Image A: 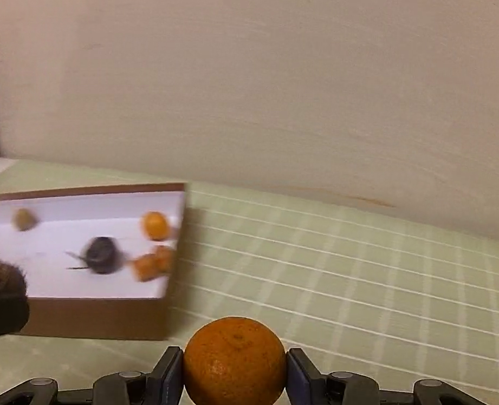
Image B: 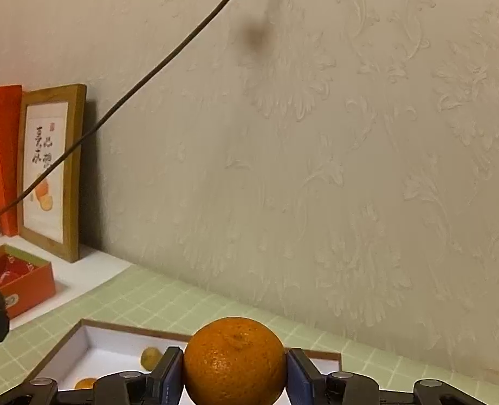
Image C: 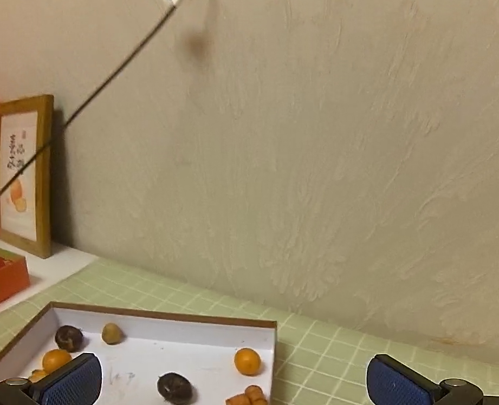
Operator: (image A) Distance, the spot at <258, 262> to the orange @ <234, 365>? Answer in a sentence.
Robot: The estimated distance from the orange @ <234, 365> to the spot at <258, 262> is 30.1 centimeters.
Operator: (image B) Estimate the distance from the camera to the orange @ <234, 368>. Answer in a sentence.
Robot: The camera sees the orange @ <234, 368> at a depth of 12.1 centimeters.
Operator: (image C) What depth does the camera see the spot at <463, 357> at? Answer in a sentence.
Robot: The depth of the spot at <463, 357> is 48.7 centimeters.
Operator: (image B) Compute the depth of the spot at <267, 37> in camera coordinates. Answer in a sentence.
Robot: Looking through the camera, the spot at <267, 37> is about 52.7 centimeters away.
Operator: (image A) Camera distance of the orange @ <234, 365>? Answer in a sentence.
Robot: The camera is separated from the orange @ <234, 365> by 12.2 centimeters.
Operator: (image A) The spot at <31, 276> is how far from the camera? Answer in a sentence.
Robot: The spot at <31, 276> sits 39.1 centimeters from the camera.
